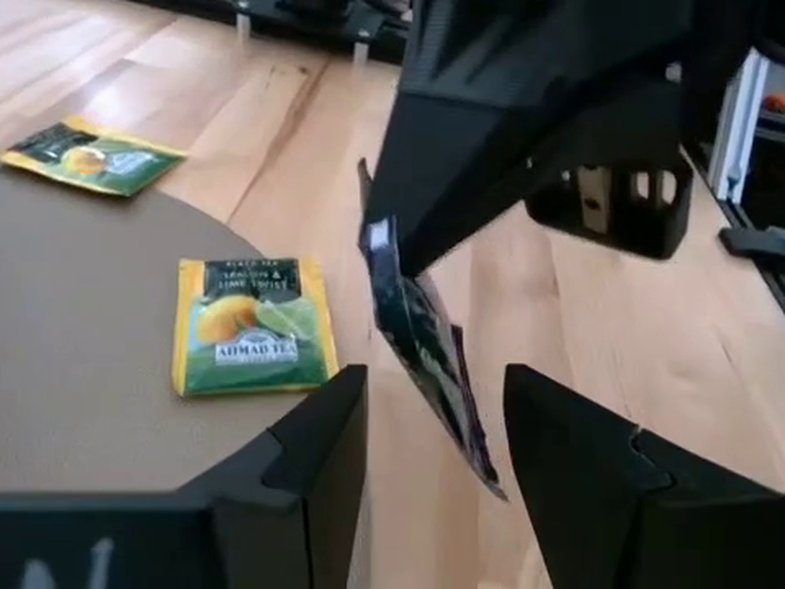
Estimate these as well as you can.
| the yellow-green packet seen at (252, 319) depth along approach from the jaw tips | 4.4in |
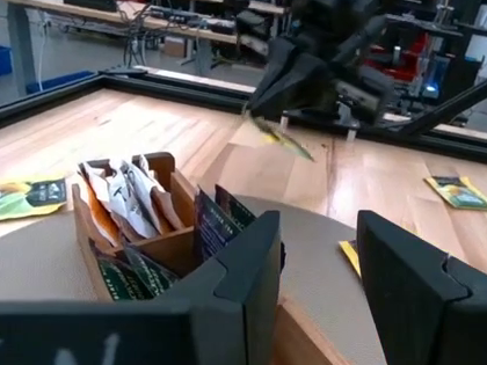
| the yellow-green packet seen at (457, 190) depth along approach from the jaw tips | 13.3in |
